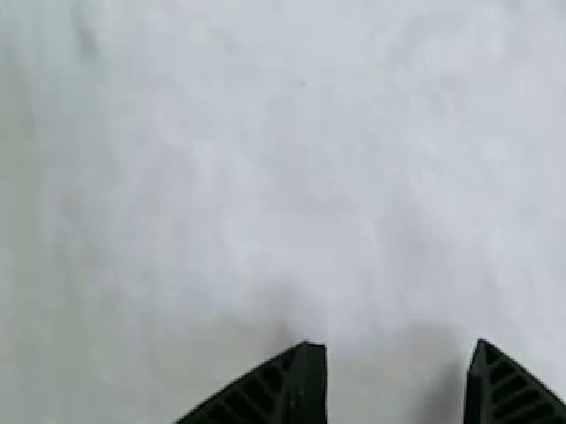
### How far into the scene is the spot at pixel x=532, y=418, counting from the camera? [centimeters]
Its depth is about 10.0 cm.

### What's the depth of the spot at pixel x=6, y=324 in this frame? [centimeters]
The spot at pixel x=6, y=324 sits about 16.0 cm away.

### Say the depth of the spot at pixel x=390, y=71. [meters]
About 0.138 m from the camera.

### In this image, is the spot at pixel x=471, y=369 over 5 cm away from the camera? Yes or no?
Yes

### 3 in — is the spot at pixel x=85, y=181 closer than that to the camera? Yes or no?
No

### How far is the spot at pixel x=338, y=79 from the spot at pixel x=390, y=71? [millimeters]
Close to 11 mm.

